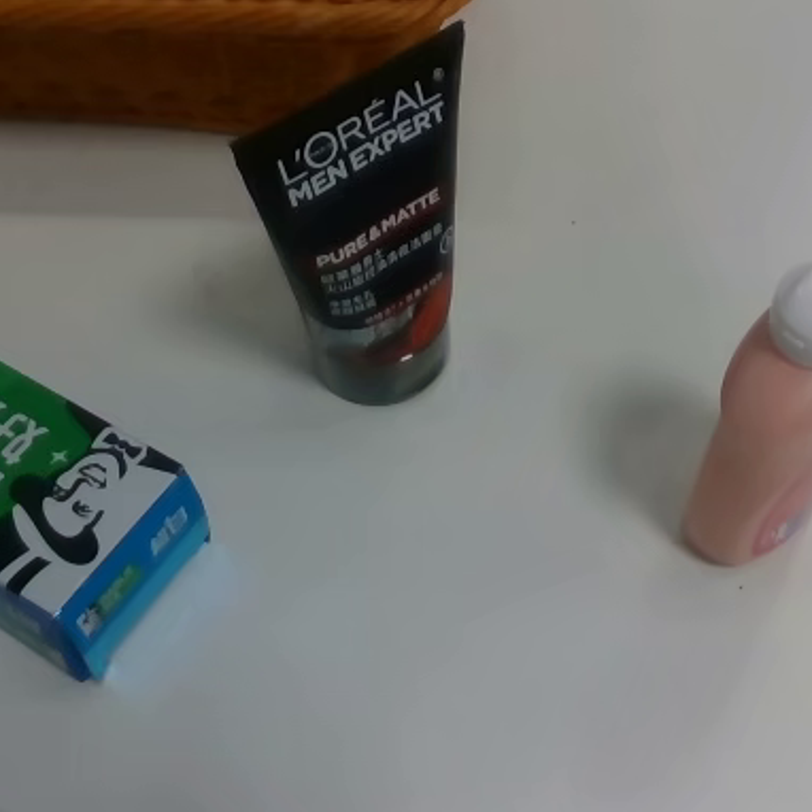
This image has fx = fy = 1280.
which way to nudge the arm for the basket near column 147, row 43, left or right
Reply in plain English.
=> Confirmed: left.
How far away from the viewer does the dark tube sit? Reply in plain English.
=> Somewhere near 382 mm.
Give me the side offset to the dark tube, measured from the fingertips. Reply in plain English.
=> Probably 29 mm left.
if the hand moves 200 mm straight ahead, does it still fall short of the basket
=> yep
